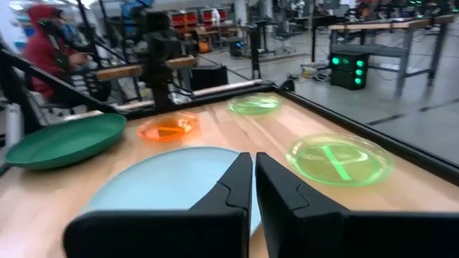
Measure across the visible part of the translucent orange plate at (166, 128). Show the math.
Physical span ≈ 15.1 cm
Edge pixels: (138, 135), (198, 121)
Span in the image = √((198 - 138)² + (135 - 121)²) = 62 px
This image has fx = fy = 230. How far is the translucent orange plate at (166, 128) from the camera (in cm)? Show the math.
Depth = focal length · physical span / span in the image = 230 · 15.1 / 62 = 56.0 cm
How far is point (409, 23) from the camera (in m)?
2.676
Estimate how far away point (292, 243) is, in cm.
6.1
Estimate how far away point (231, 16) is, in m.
5.024
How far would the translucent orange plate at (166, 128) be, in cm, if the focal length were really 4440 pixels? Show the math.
Depth = focal length · physical span / span in the image = 4440 · 15.1 / 62 = 1081.4 cm
